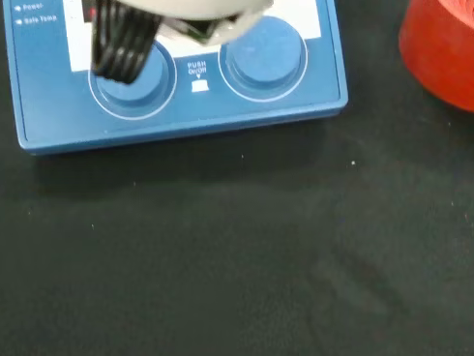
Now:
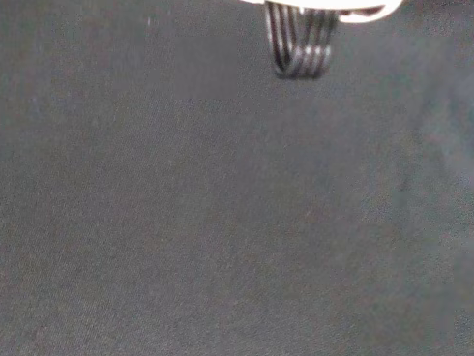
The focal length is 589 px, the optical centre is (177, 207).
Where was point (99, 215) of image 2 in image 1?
out of view
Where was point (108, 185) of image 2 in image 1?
[69, 354]
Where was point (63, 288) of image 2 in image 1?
out of view
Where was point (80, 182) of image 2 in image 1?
[46, 355]
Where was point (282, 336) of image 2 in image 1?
out of view
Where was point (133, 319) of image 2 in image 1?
out of view
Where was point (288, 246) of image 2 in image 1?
out of view
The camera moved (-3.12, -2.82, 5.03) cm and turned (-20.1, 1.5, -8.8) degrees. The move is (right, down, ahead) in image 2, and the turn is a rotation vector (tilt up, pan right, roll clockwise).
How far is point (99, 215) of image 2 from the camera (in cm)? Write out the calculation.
In image 1: out of view, so can't triangulate
Depth by eye: about 21.1 cm
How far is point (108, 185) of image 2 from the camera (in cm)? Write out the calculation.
In image 1: (69, 354)
Lens distortion: small
With the camera's turn undone = (69, 354) rotated by (20.1, -1.5, 8.8) degrees = (50, 126)
Disparity in y = 126 - 185 = -59 px
Pixels from centre = 126 - 207 = -81 px
Depth = (focal length * move down - pixels from centre * move ahead) / disparity = (589 * (-2.82) - (-81) * 5.03) / (-59) = (-1660.98 - (-407.43)) / (-59) = -1253.55 / (-59) = 21.2 cm
